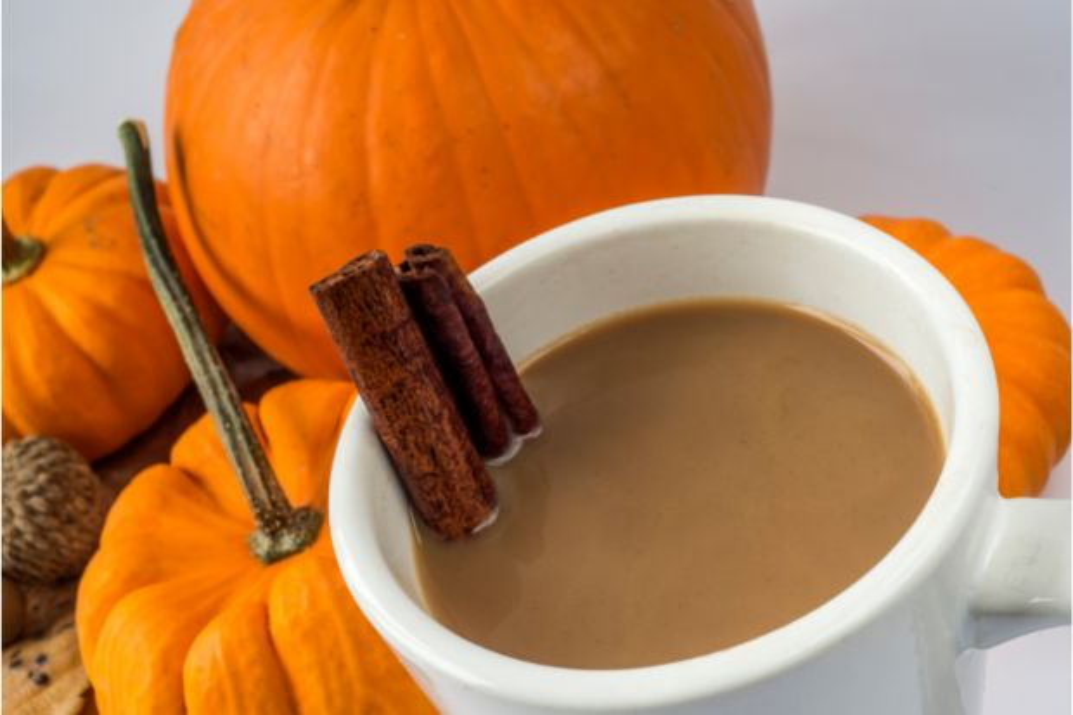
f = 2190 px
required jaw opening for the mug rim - 79 millimetres
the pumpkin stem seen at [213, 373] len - 74 millimetres
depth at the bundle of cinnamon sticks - 294 millimetres
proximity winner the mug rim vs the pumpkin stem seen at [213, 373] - the mug rim
